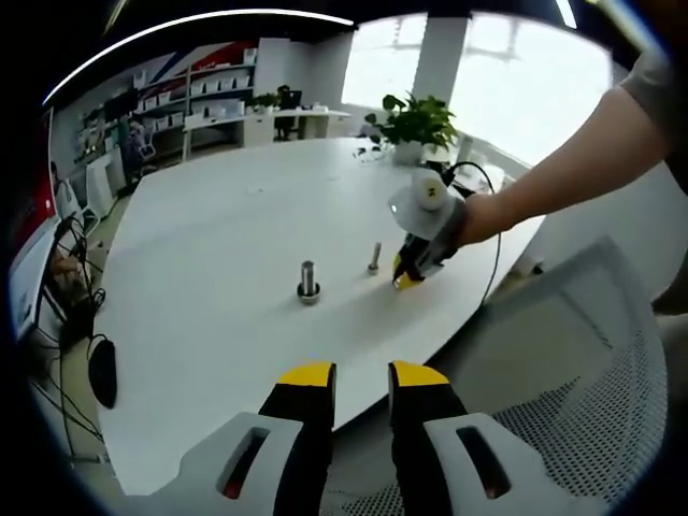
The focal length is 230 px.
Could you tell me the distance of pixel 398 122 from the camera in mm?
875

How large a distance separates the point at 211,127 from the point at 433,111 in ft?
16.841

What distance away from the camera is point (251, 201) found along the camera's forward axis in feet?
1.797

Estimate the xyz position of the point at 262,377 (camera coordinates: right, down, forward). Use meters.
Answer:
(-0.117, 0.141, 0.237)

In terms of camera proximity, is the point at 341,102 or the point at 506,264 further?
the point at 341,102

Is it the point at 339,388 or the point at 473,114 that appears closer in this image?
the point at 339,388

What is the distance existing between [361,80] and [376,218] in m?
4.168

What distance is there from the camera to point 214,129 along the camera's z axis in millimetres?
3698

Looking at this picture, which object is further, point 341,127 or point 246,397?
point 341,127

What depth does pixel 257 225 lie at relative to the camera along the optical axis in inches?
18.44

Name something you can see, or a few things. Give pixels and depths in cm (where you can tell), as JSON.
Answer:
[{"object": "small post", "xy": [309, 282], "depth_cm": 31.3}, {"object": "green plant", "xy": [413, 120], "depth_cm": 83.8}, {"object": "mesh chair", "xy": [570, 356]}]

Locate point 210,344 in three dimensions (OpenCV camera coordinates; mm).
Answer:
(-204, 113, 251)

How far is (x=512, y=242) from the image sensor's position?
23.47 inches

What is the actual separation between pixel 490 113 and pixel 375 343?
107.76 inches

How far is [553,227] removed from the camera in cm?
154.7

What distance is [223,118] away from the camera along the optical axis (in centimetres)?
222.2

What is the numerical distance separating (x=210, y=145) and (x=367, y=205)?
16.680 feet

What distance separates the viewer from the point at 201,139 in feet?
11.931
